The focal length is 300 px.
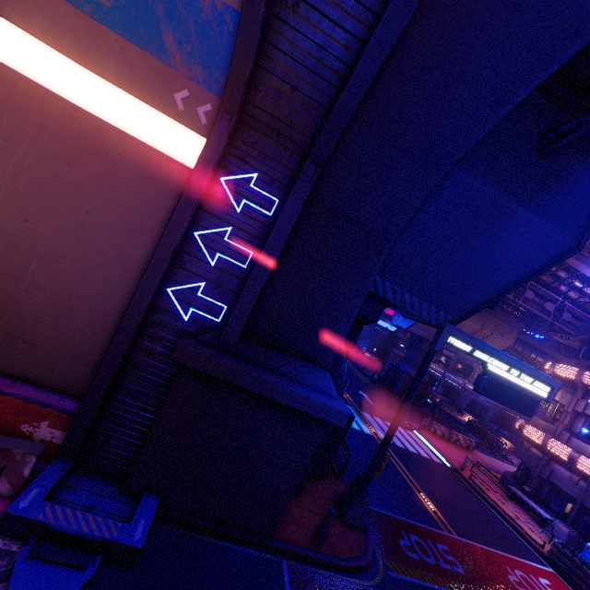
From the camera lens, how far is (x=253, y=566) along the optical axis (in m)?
6.89

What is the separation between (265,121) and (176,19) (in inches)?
94.9

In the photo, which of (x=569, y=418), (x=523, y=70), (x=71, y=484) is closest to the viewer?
(x=523, y=70)

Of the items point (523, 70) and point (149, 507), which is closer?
point (523, 70)

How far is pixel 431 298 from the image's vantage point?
35.3 ft

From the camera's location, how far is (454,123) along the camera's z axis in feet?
19.7

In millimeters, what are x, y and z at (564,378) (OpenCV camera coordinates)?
(17896, 5537, 19578)

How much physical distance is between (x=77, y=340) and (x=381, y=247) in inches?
311

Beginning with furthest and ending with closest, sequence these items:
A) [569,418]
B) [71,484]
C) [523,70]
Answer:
[569,418], [71,484], [523,70]

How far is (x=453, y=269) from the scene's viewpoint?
9.71 m

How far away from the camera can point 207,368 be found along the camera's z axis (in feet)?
21.6

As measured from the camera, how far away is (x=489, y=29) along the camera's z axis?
473cm

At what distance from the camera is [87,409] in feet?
21.9

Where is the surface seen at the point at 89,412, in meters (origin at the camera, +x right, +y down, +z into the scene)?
(-4.65, 2.66, 6.69)

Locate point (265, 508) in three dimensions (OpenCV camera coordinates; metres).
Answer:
(-0.74, 5.42, 7.49)

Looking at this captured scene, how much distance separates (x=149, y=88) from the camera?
643cm

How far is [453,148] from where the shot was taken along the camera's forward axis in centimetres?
638

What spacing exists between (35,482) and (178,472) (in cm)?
272

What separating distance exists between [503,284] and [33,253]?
13225 millimetres

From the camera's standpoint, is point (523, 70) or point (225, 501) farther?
point (225, 501)

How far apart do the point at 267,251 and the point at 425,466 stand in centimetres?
1800

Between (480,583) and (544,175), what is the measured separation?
13.3 metres
